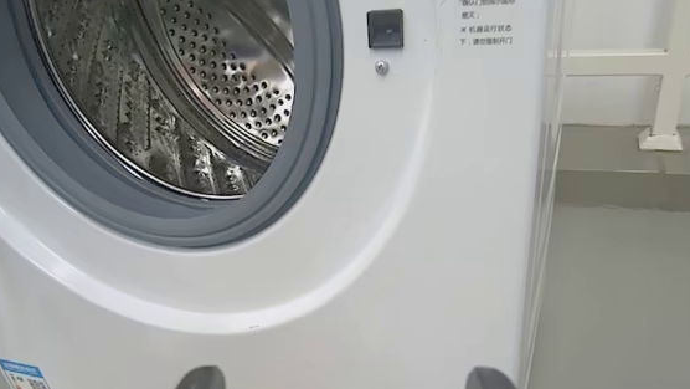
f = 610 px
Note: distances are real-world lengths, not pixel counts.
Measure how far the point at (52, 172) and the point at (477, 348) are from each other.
14.6 inches
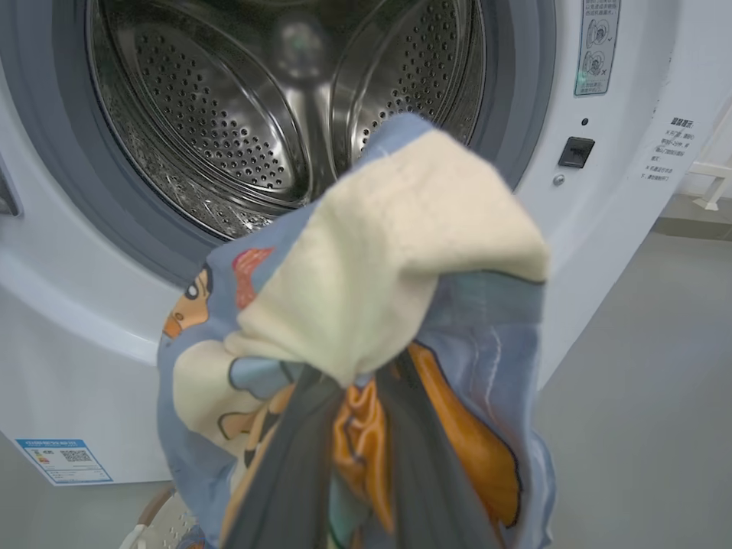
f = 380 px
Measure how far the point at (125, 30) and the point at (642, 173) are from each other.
21.5 inches
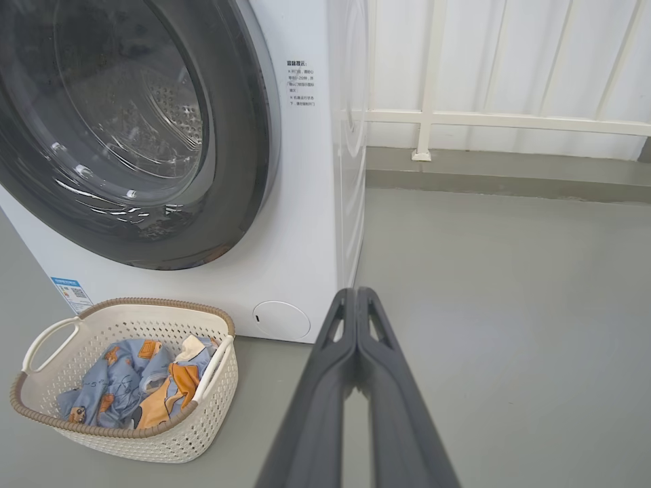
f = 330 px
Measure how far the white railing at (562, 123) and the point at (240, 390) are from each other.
46.9 inches
